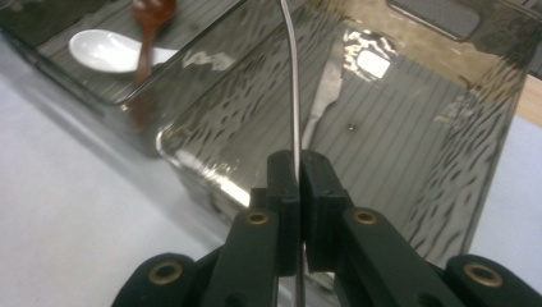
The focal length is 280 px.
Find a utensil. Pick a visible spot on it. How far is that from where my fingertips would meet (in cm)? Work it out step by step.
Where the fingertips would meet: at (292, 169), depth: about 11.2 cm
Utensil: at (330, 86), depth: about 26.0 cm
Forward = object depth - fingertip depth = 26.0 - 11.2 = 14.8 cm
Right of the fingertips: about 4.7 cm
Down from the fingertips: about -6.9 cm
Distance = sqrt(forward^2 + right^2 + down^2) = sqrt(14.8^2 + 4.7^2 + (-6.9)^2) = 17.0 cm
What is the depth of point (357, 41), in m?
0.286
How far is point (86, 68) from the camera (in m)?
0.243
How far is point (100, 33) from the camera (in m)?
0.238
